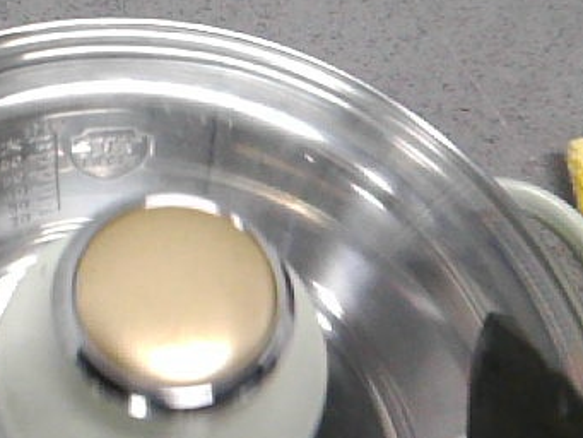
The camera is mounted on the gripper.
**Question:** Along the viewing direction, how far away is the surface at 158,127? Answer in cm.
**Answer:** approximately 27.1 cm

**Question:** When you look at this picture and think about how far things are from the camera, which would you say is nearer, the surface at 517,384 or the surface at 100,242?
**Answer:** the surface at 517,384

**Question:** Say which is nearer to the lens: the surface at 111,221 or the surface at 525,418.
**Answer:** the surface at 525,418

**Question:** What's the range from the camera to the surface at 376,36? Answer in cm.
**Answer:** approximately 48.1 cm

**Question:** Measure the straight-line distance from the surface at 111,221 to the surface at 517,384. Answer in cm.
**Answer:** approximately 8.8 cm

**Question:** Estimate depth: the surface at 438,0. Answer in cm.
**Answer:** approximately 50.7 cm

